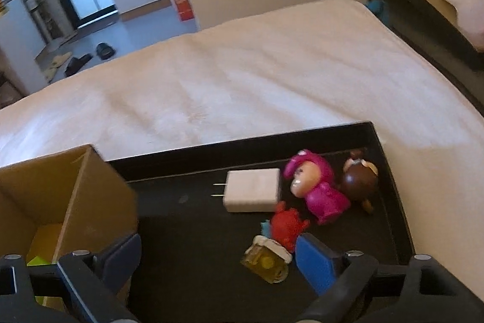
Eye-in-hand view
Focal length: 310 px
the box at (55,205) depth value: 29 cm
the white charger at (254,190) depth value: 26 cm
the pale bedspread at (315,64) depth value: 41 cm
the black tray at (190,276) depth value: 24 cm
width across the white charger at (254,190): 5 cm
